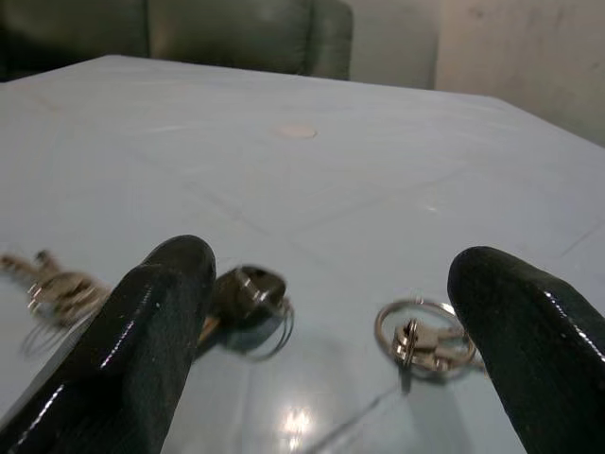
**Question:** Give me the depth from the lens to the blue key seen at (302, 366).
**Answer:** no blue key visible

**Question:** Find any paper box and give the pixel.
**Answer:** no paper box in this image

